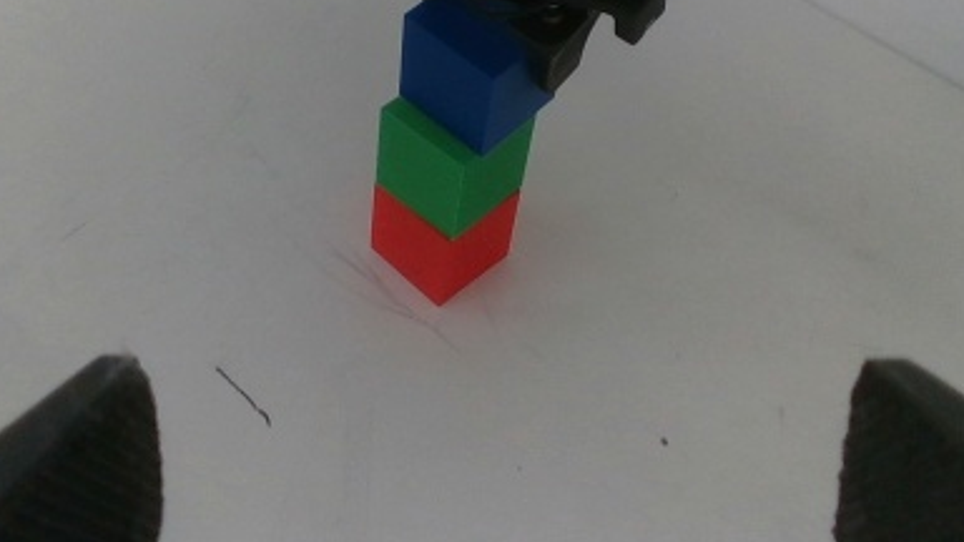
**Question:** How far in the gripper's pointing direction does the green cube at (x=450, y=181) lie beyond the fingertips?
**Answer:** Around 35.5 centimetres to go.

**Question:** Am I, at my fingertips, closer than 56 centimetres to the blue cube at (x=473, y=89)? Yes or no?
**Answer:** yes

